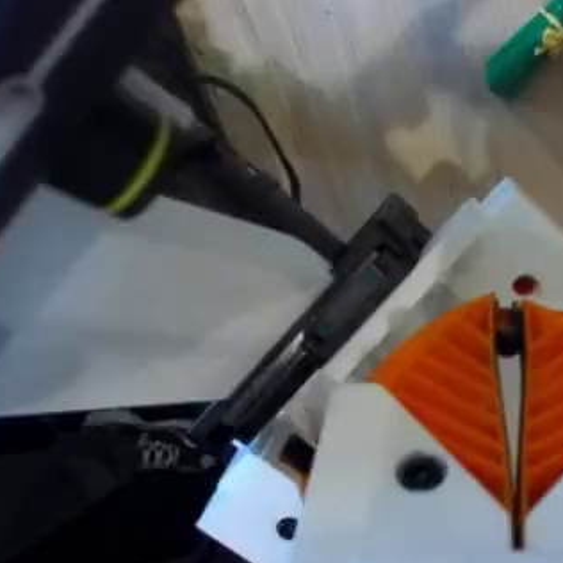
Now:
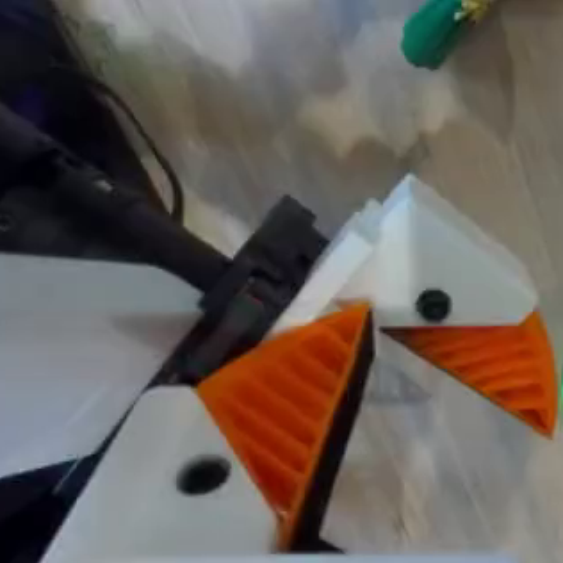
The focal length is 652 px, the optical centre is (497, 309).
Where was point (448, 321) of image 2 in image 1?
[538, 303]
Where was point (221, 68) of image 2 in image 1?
[321, 94]
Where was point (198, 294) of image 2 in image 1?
[328, 264]
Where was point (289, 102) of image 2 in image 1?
[378, 125]
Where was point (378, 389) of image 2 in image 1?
hidden
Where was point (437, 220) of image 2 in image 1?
[535, 209]
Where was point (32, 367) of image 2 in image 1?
[209, 303]
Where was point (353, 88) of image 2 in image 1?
[436, 114]
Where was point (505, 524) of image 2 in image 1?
hidden
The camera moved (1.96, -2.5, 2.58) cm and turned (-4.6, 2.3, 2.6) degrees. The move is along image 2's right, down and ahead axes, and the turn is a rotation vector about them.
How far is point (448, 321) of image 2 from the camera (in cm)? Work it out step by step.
In image 1: (538, 303)
Lens distortion: small
Corrected for the turn = (538, 303) rotated by (4.6, -2.3, -2.6) degrees = (510, 249)
Shift in y = 249 − 321 = -72 px
Pixels from centre = 249 − 309 = -60 px
Depth = (focal length × move down − pixels from centre × move ahead) ÷ shift = (652 × (-2.5) − (-60) × 2.58) ÷ (-72) = (-1630 − (-154.8)) ÷ (-72) = -1475.2 ÷ (-72) = 20.5 cm
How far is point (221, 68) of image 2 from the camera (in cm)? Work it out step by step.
In image 1: (321, 94)
Lens distortion: small
Corrected for the turn = (321, 94) rotated by (4.6, -2.3, -2.6) degrees = (276, 40)
Shift in x = 276 − 221 = 55 px
Pixels from centre = 276 − 497 = -221 px
Depth = (focal length × move right − pixels from centre × move ahead) ÷ shift = (652 × 1.96 − (-221) × 2.58) ÷ 55 = (1277.92 − (-570.18)) ÷ 55 = 1848.1 ÷ 55 = 33.6 cm
